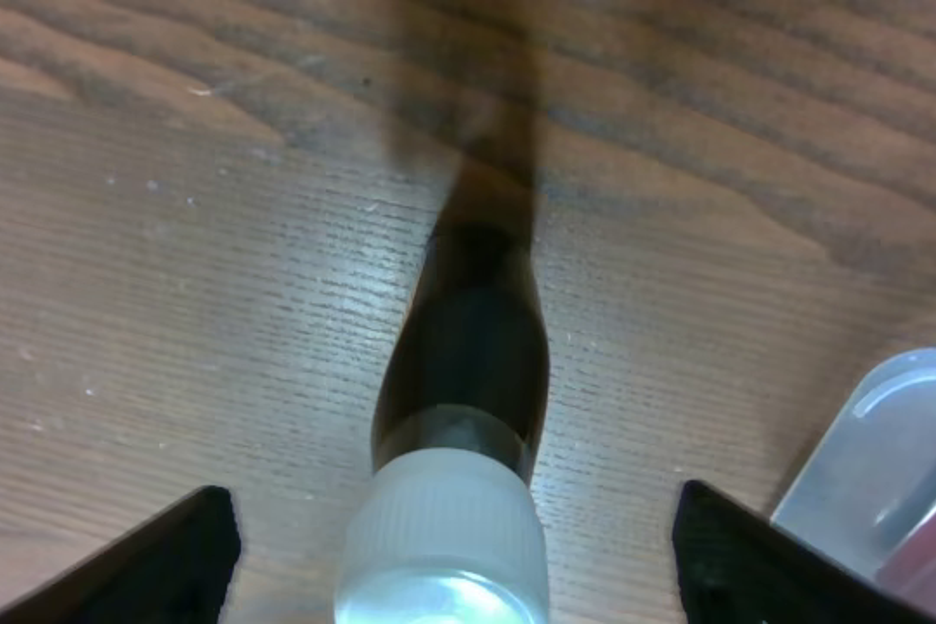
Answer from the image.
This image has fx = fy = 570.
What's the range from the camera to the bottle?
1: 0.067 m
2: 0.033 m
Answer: 1
